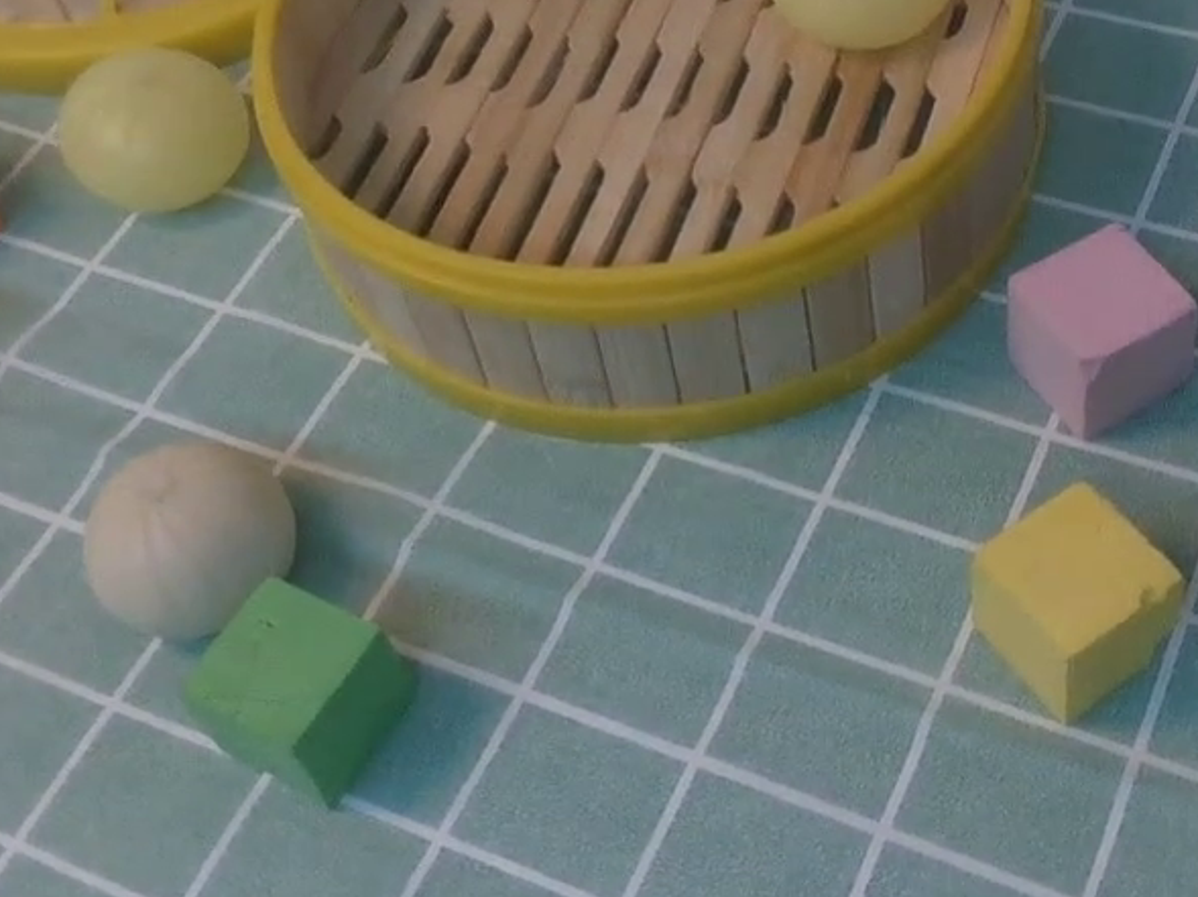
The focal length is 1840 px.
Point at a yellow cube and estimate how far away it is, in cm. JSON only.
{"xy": [1079, 599], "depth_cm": 41.7}
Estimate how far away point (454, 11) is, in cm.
56.4
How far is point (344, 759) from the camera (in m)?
0.442
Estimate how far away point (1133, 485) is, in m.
0.472
